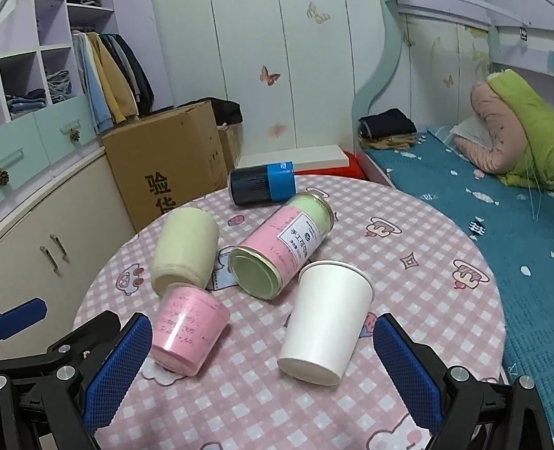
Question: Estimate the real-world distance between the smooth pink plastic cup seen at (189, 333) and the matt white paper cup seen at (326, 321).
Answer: The Euclidean distance from the smooth pink plastic cup seen at (189, 333) to the matt white paper cup seen at (326, 321) measures 11.1cm.

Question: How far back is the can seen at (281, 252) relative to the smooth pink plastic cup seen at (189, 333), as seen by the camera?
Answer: The extra depth of the can seen at (281, 252) over the smooth pink plastic cup seen at (189, 333) is 6.7cm.

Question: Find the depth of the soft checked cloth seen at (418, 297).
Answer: From the viewpoint of this photo, the soft checked cloth seen at (418, 297) is 26.4cm away.

